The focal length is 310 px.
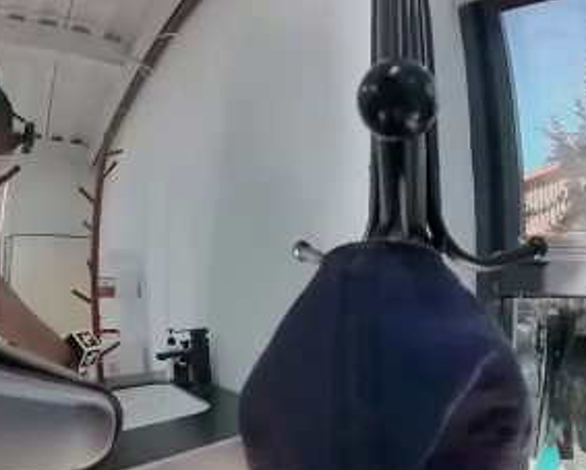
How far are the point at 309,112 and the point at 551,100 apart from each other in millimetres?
536

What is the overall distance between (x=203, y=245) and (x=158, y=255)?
485 mm

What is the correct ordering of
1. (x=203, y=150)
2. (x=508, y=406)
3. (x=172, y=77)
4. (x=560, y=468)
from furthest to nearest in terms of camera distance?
(x=172, y=77)
(x=203, y=150)
(x=560, y=468)
(x=508, y=406)

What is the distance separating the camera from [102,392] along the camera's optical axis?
0.297 feet

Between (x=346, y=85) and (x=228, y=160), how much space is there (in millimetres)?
439

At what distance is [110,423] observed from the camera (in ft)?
0.281

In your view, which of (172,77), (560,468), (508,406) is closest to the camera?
(508,406)

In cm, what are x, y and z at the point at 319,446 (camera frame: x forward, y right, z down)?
(7.6, 0.5, 6.0)

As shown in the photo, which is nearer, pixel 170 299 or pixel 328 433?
pixel 328 433

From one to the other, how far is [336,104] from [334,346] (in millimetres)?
633

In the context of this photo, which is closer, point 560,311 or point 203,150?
point 560,311

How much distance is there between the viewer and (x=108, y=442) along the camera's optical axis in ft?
0.276

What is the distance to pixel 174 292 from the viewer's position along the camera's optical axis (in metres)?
1.166

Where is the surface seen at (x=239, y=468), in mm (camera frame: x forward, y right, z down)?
(472, -122, 410)

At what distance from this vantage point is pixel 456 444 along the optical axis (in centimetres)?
7.1

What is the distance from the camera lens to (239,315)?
785mm

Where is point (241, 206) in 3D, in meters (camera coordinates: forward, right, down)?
(0.854, -0.133, -0.076)

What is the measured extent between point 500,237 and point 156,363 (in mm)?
1430

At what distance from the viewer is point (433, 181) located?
197 millimetres

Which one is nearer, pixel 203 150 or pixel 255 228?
pixel 255 228

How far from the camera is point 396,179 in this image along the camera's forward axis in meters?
0.191

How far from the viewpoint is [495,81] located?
64.5 cm

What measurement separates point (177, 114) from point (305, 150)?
1.049 meters
